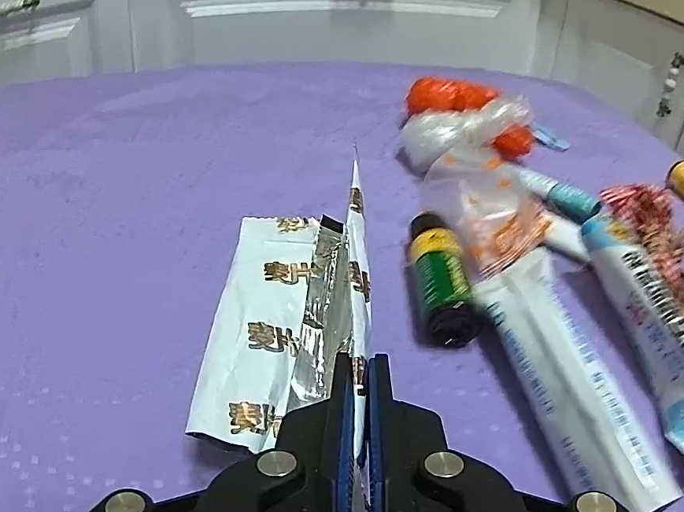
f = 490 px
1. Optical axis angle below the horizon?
38°
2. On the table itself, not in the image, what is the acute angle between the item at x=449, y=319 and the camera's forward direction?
7°
